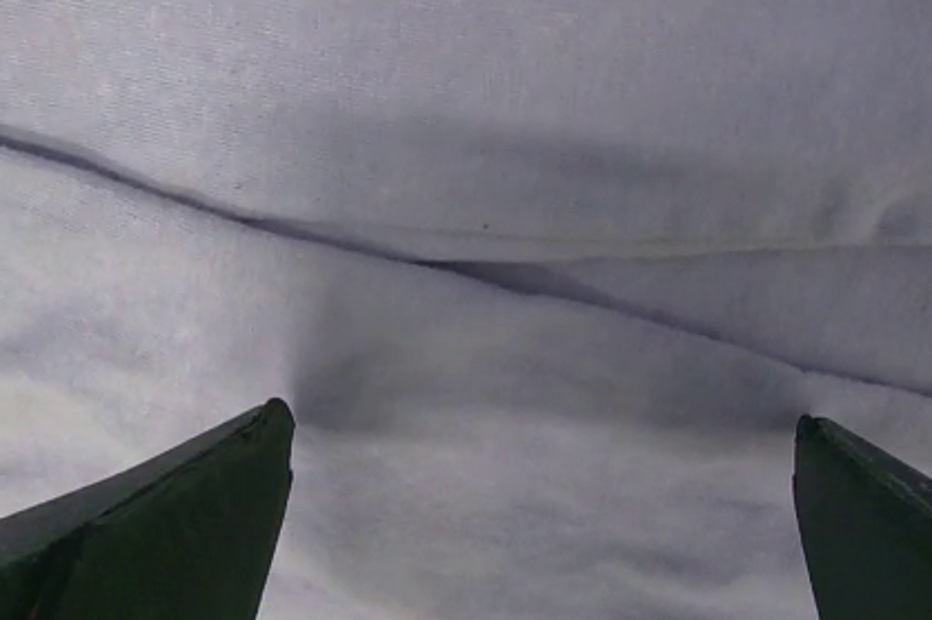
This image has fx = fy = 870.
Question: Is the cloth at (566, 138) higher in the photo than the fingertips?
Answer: yes

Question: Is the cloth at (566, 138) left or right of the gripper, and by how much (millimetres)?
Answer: right by 4 millimetres

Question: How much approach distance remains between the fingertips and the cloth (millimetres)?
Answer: 29 millimetres

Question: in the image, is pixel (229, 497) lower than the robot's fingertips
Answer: yes

